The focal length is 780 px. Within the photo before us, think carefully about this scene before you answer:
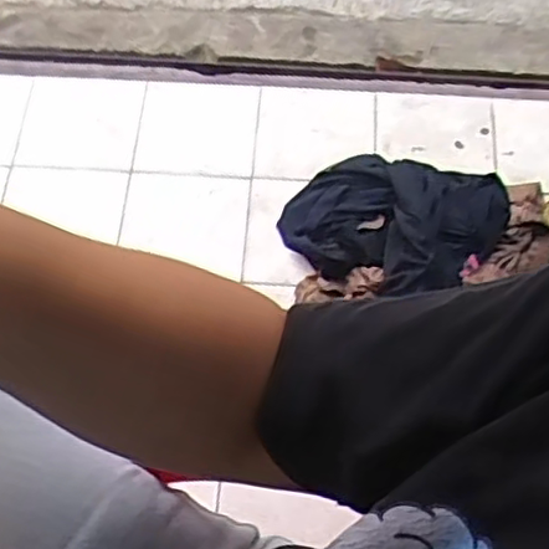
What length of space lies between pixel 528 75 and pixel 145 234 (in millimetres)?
773

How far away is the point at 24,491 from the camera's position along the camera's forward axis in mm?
422

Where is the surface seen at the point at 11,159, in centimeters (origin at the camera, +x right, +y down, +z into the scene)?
(-45.6, -19.6, 138.9)

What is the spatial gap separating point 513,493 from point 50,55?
58.06 inches

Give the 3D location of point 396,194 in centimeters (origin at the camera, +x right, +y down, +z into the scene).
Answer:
(18.6, -12.0, 121.8)

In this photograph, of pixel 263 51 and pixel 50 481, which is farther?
pixel 263 51

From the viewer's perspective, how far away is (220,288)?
0.383 m

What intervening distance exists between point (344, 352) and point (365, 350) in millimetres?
11

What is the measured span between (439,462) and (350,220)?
3.088ft

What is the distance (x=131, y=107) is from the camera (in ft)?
4.804

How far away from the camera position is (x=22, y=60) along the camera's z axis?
1533 mm

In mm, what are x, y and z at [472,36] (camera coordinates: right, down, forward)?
(385, -457, 1593)

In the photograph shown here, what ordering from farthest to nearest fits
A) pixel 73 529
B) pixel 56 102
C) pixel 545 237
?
pixel 56 102 > pixel 545 237 > pixel 73 529

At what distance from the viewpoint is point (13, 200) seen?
1380 millimetres

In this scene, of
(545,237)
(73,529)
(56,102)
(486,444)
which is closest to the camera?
(486,444)

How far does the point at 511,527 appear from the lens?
266 mm

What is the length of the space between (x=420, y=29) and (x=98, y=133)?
26.01 inches

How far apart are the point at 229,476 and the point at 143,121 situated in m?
1.122

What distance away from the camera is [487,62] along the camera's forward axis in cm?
153.0

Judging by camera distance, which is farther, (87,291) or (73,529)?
(73,529)

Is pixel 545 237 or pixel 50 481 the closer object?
pixel 50 481

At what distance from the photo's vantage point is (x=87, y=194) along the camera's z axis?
4.374ft

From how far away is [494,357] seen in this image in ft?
0.990
